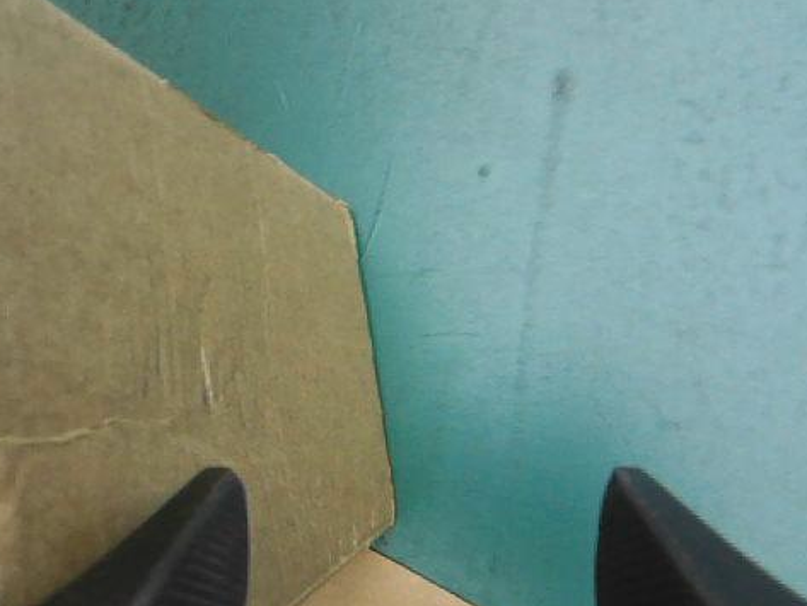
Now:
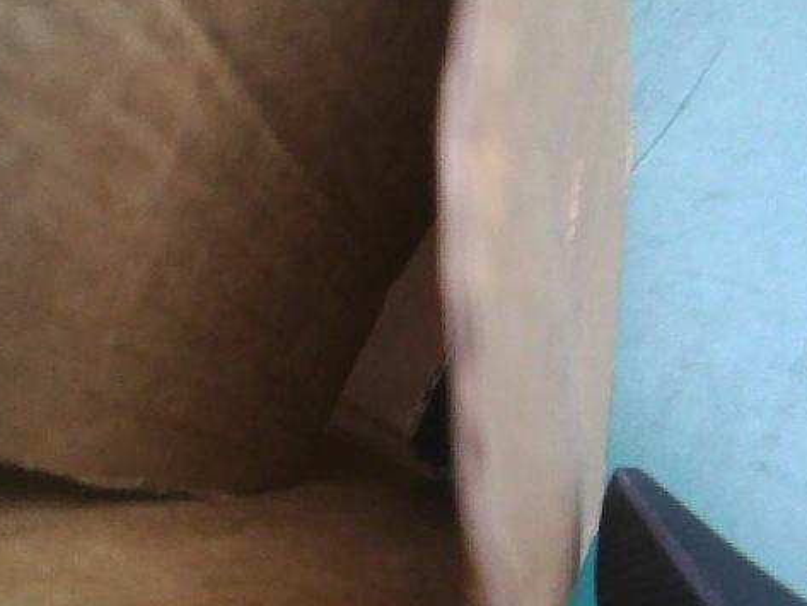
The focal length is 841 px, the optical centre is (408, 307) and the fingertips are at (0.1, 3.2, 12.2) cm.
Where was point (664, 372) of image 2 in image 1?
[426, 415]
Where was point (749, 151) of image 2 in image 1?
[436, 233]
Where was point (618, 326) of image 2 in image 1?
[381, 394]
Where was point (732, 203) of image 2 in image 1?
[436, 275]
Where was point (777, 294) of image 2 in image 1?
[487, 333]
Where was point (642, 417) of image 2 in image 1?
[421, 452]
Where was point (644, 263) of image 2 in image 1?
[386, 337]
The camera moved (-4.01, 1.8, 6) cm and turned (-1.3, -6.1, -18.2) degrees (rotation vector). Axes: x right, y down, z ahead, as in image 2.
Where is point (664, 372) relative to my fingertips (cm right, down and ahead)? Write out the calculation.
Match in image 1: (426, 415)
Lens distortion: small
Corrected for the turn = (426, 415) rotated by (1.3, 6.1, 18.2) degrees = (483, 411)
Shift in x = 483 - 664 = -181 px
Pixels from centre = 483 - 408 = 75 px
Depth = (focal length * move right - pixels from centre * move ahead) / shift = (841 * (-4.01) - 75 * 6) / (-181) = (-3372.41 - 450) / (-181) = -3822.41 / (-181) = 21.1 cm
Right of the camera = (x - centre x) * depth / focal length = (664 - 408) * 21.1 / 841 = 6.4 cm
Down from the camera = (y - centre y) * depth / focal length = (372 - 307) * 21.1 / 841 = 1.6 cm
From the fingertips = (right, down, depth) - fingertips = (6.4, 1.6, 21.1) - (0.1, 3.2, 12.2) = (6.3, -1.6, 8.9) cm
Is that point where the fingertips would close? no
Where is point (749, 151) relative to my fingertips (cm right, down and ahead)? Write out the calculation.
Match in image 1: (436, 233)
Lens distortion: small
Corrected for the turn = (436, 233) rotated by (1.3, 6.1, 18.2) degrees = (550, 240)
Shift in x = 550 - 749 = -199 px
Pixels from centre = 550 - 408 = 142 px
Depth = (focal length * move right - pixels from centre * move ahead) / shift = (841 * (-4.01) - 142 * 6) / (-199) = (-3372.41 - 852) / (-199) = -4224.41 / (-199) = 21.2 cm
Right of the camera = (x - centre x) * depth / focal length = (749 - 408) * 21.2 / 841 = 8.6 cm
Down from the camera = (y - centre y) * depth / focal length = (151 - 307) * 21.2 / 841 = -3.9 cm
From the fingertips = (right, down, depth) - fingertips = (8.6, -3.9, 21.2) - (0.1, 3.2, 12.2) = (8.5, -7.1, 9.0) cm
Is that point where the fingertips would close? no
